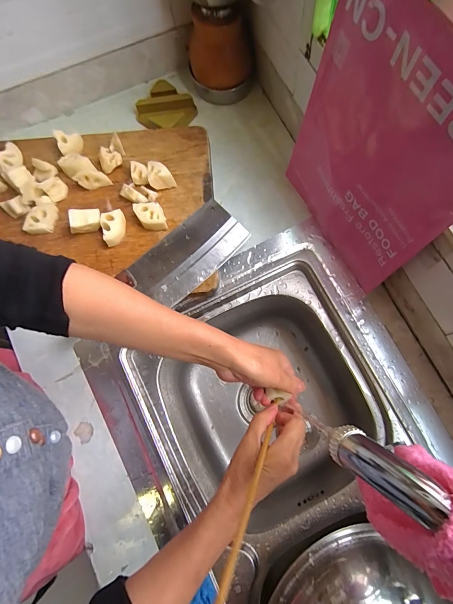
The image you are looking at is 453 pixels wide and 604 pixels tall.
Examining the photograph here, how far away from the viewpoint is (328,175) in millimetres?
465

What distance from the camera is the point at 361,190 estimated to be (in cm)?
41.8

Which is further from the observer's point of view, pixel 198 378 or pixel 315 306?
pixel 198 378

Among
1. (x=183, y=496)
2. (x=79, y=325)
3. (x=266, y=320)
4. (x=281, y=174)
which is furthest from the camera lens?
(x=266, y=320)

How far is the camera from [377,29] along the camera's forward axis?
315mm

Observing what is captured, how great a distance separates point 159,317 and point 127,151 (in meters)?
0.384

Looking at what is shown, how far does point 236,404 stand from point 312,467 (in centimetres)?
19.2

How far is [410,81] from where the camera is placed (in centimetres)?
30.2

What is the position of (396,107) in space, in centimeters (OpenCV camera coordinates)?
(18.7, -20.9, 32.9)

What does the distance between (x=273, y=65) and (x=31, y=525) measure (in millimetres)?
700

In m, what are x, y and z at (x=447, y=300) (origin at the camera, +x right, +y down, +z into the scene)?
(0.287, -0.001, 0.367)

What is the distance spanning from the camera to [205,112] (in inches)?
24.97

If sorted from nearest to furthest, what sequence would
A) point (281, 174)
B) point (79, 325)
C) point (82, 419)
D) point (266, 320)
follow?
point (79, 325) < point (82, 419) < point (281, 174) < point (266, 320)

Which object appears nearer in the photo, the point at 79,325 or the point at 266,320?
the point at 79,325

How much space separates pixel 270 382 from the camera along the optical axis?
1.184ft

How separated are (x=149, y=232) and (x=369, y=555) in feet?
1.864

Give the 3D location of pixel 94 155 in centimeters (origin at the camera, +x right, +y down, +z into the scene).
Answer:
(-22.0, -25.0, 59.4)

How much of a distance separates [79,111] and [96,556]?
755 millimetres

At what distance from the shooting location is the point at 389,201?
38.5 centimetres

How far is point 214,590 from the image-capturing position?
41.2 cm

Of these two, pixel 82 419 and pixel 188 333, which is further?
pixel 82 419

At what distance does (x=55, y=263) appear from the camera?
31.0cm

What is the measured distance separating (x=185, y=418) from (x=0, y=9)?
0.668 m
